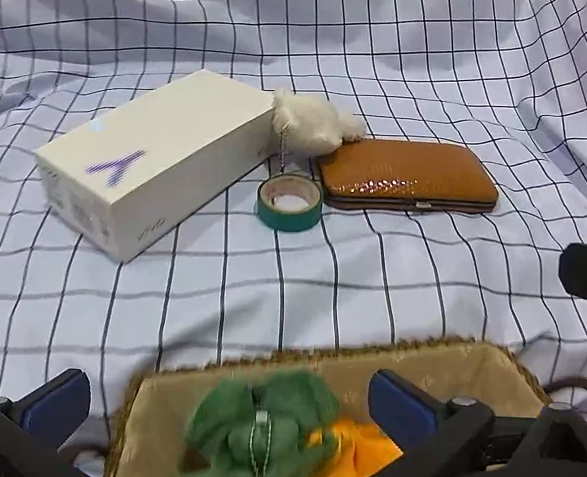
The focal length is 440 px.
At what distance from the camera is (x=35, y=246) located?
0.273 meters

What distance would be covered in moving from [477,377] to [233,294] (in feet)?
0.532

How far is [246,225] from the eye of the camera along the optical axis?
1.023 ft

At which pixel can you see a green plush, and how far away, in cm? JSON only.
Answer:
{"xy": [262, 429], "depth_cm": 19.1}

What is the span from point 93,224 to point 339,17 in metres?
0.390

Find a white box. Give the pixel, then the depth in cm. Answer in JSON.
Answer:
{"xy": [156, 162], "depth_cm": 26.7}

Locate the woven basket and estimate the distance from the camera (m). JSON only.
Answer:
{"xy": [434, 358], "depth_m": 0.250}

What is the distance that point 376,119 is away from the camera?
446mm

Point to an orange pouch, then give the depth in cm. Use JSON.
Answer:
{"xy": [363, 447], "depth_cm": 20.7}

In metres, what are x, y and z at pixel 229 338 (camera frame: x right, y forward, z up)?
(-0.036, 0.243, -0.056)

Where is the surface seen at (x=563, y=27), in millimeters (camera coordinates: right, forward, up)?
(338, 422, 259)

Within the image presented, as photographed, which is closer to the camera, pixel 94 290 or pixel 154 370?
pixel 154 370

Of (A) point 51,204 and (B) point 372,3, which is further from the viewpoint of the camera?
(B) point 372,3

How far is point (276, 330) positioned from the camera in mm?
248

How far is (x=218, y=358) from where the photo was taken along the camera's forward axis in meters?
0.238

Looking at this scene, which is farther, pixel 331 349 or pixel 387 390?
pixel 331 349

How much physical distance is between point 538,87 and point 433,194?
27.8cm

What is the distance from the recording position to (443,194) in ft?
1.093

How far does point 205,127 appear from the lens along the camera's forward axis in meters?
0.305

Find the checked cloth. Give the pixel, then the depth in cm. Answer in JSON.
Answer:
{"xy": [346, 32], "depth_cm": 50.1}

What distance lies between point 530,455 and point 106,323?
8.96 inches

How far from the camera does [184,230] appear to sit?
303mm
